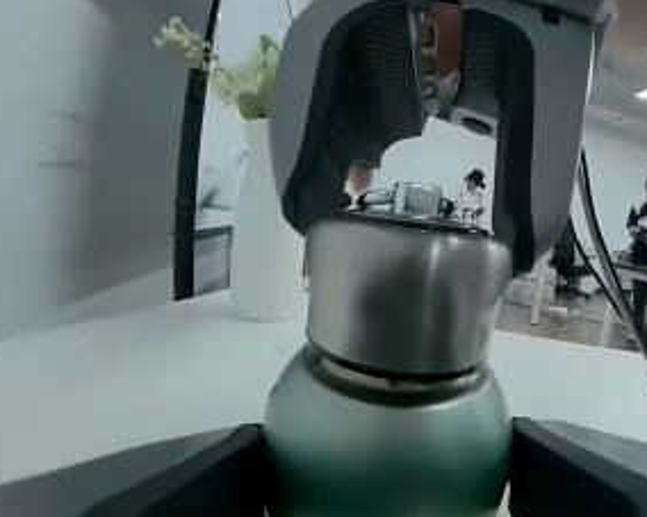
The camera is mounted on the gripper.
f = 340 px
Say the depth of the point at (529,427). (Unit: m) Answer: 0.086
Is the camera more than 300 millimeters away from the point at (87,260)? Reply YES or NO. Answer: YES.
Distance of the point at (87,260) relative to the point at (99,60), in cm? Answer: 49.6
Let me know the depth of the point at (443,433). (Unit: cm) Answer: 7.5
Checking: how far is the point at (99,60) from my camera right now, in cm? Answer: 72.6
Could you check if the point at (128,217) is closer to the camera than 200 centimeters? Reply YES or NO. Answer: YES.
